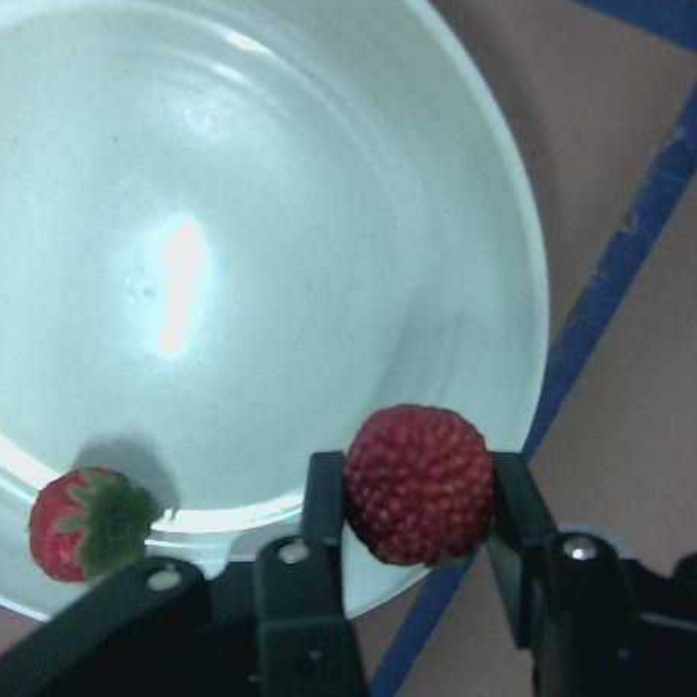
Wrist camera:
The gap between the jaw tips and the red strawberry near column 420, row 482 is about 3 centimeters.
